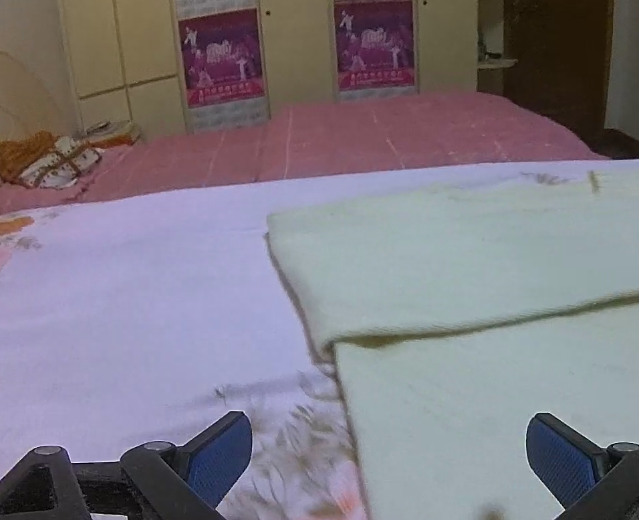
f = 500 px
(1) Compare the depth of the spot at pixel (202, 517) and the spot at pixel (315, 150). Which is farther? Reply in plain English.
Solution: Given the spot at pixel (202, 517) and the spot at pixel (315, 150), the farther one from the lens is the spot at pixel (315, 150).
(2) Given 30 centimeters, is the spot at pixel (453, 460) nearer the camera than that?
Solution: yes
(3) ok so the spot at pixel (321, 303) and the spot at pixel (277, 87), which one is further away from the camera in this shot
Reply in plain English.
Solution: Of the two, the spot at pixel (321, 303) and the spot at pixel (277, 87), the farther is the spot at pixel (277, 87).
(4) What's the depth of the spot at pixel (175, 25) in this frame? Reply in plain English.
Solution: Relative to the camera, the spot at pixel (175, 25) sits at a depth of 218 centimeters.
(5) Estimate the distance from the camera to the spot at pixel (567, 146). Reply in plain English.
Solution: The depth of the spot at pixel (567, 146) is 132 centimeters.
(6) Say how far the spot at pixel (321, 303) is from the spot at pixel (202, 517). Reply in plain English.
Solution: The segment joining the spot at pixel (321, 303) and the spot at pixel (202, 517) has a length of 17 centimeters.
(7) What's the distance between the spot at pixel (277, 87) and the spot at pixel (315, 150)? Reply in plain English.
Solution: The estimated distance from the spot at pixel (315, 150) to the spot at pixel (277, 87) is 114 centimeters.
